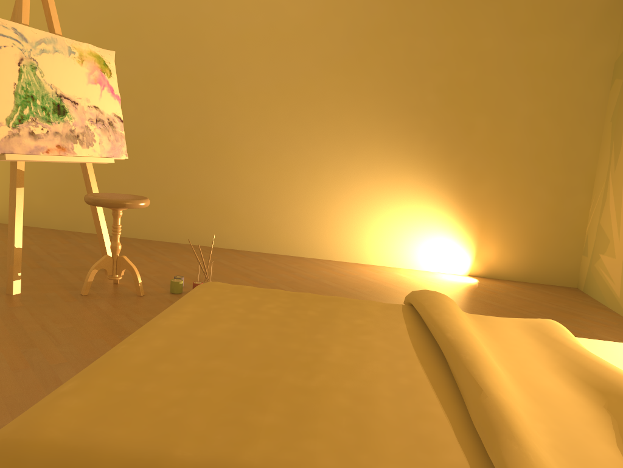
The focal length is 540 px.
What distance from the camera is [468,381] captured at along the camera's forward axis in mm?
1054

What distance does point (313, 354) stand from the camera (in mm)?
1259

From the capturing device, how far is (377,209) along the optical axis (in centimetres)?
455

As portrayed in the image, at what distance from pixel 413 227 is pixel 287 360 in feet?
11.4

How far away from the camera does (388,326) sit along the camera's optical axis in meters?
1.53

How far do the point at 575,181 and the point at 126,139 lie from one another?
3.78 meters

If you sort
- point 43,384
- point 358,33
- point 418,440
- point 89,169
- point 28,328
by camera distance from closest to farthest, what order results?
point 418,440, point 43,384, point 28,328, point 89,169, point 358,33

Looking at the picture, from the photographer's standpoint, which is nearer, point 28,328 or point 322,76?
point 28,328

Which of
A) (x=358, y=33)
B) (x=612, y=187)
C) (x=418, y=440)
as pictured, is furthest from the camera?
(x=358, y=33)

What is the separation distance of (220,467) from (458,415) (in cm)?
47

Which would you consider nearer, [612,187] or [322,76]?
[612,187]

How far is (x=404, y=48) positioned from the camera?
171 inches

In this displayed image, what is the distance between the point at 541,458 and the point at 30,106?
3052mm

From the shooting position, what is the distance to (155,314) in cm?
277

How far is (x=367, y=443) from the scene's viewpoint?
0.88 m

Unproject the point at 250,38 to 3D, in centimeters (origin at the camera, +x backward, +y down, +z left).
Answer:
(-448, -162, 50)

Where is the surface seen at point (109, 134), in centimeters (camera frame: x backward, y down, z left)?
(-353, -65, 132)

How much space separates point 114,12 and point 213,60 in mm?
939

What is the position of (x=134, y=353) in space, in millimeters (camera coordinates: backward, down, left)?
(-1162, 258, 381)

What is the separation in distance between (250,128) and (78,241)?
1705mm

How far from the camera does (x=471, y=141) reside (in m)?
4.39

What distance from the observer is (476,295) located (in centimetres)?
385

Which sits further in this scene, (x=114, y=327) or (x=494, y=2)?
(x=494, y=2)
